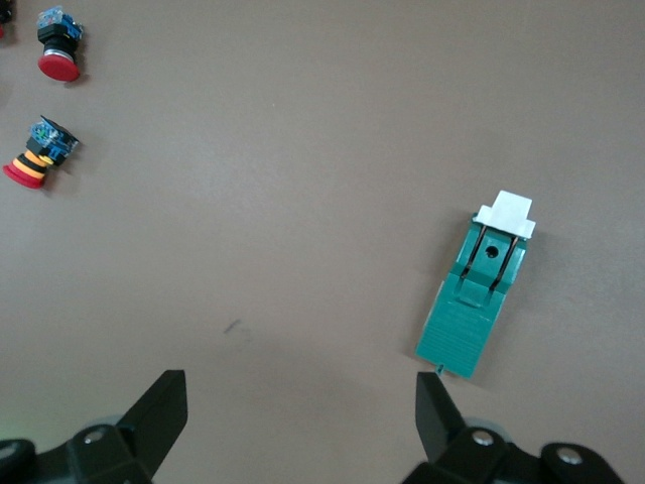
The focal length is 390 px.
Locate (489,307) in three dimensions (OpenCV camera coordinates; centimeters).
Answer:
(12.0, 4.4, 28.5)

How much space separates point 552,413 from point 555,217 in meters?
0.151

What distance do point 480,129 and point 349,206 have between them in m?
0.130

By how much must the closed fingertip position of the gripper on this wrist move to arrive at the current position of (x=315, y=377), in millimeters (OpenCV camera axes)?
(2, 52, 174)

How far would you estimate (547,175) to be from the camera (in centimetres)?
31.6

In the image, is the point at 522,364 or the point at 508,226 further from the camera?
the point at 522,364

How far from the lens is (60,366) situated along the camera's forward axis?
406mm

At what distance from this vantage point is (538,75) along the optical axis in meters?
0.329

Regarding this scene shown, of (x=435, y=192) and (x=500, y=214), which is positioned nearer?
(x=500, y=214)

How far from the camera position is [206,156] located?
39.9cm

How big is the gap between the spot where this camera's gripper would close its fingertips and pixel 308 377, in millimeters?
183

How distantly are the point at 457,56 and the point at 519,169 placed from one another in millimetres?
118

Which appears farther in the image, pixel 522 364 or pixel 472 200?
pixel 472 200

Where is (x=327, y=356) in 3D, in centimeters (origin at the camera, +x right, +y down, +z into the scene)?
(0.1, 9.5, 33.9)

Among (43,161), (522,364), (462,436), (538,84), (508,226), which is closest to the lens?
(462,436)

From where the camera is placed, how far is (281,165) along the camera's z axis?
37.6 centimetres

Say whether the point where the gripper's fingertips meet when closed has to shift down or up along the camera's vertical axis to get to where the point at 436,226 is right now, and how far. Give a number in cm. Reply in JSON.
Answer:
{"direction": "up", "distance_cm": 7.9}

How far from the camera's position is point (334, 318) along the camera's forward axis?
0.342 m

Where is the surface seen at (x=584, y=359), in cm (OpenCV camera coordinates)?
(19.4, 8.5, 29.1)

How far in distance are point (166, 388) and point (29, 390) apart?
0.395m

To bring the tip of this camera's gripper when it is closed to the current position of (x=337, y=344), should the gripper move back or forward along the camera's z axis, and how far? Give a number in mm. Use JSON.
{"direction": "forward", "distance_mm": 174}

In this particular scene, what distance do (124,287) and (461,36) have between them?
16.01 inches

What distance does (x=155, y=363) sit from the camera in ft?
1.242

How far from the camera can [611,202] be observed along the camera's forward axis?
301 mm

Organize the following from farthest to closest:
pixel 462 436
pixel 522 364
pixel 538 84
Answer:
pixel 538 84 → pixel 522 364 → pixel 462 436

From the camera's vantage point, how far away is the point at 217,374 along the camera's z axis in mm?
361

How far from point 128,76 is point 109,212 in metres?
0.159
